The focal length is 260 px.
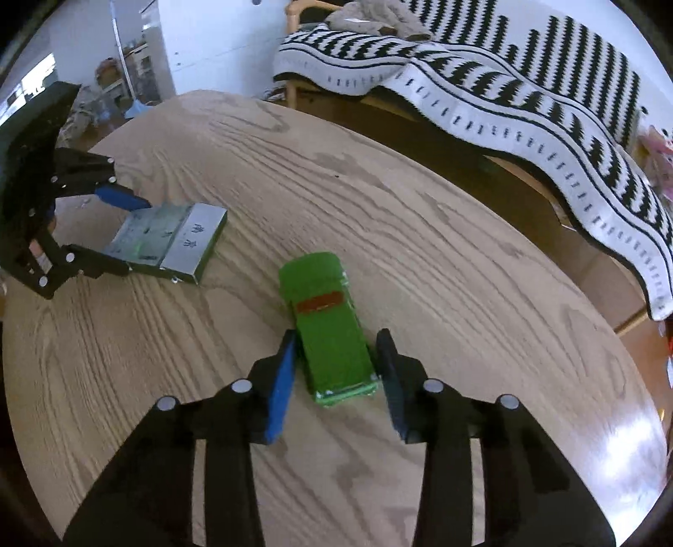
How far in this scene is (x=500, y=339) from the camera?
12.8cm

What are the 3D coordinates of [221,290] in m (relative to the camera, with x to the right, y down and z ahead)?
(-0.070, 0.009, 0.143)

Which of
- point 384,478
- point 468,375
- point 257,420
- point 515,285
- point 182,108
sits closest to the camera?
point 257,420

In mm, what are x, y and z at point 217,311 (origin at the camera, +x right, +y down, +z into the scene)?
(-70, 20, 136)

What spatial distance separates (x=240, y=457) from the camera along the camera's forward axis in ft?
0.160

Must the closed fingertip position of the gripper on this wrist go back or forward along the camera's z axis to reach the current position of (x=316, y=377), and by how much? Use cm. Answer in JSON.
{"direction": "back", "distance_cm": 2.7}

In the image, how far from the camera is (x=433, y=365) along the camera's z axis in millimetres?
122

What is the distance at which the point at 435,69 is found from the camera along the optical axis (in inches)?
18.41

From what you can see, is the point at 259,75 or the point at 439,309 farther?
the point at 259,75

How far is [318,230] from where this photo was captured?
6.57 inches

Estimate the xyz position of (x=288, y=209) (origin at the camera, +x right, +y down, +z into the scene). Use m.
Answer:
(-0.035, -0.047, 0.177)

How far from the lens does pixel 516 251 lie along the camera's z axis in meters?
0.162

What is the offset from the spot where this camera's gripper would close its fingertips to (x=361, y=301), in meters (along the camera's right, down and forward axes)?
(0.011, -0.022, 0.012)

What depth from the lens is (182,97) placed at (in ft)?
1.201

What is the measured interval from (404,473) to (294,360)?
7.8cm

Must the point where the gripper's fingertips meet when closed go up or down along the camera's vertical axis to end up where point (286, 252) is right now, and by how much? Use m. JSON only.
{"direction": "up", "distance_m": 0.051}

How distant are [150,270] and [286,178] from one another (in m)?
0.127

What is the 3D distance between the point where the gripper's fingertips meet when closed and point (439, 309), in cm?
6.0

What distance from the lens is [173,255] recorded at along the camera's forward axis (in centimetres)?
14.1

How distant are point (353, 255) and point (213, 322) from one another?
92mm

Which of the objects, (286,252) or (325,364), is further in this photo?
(286,252)

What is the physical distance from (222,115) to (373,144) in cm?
22.0

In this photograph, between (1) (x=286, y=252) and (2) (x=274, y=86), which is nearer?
(1) (x=286, y=252)

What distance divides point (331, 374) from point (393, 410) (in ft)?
0.102

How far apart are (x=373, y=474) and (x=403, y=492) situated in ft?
0.062

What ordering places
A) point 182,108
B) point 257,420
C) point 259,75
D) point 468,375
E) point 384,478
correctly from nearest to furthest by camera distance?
point 257,420, point 384,478, point 468,375, point 182,108, point 259,75

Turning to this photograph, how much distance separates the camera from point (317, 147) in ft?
0.725
